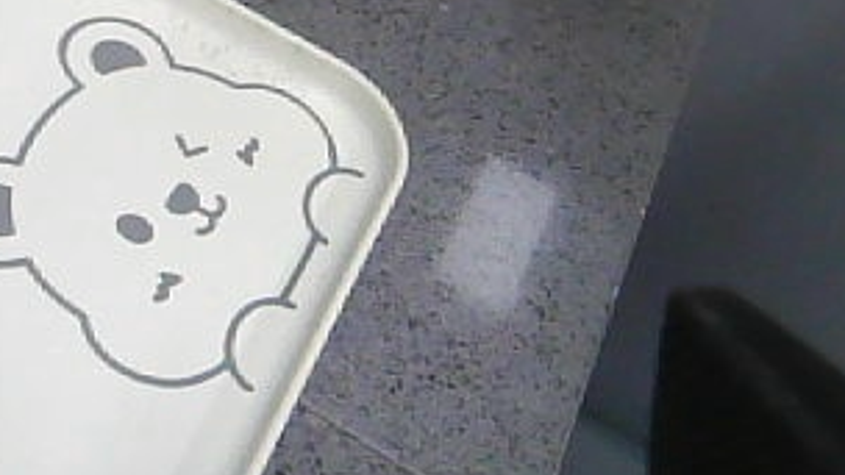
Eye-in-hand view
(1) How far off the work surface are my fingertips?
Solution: approximately 8.2 inches
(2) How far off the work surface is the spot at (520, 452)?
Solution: approximately 0.0 inches
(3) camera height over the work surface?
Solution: approximately 12.2 inches
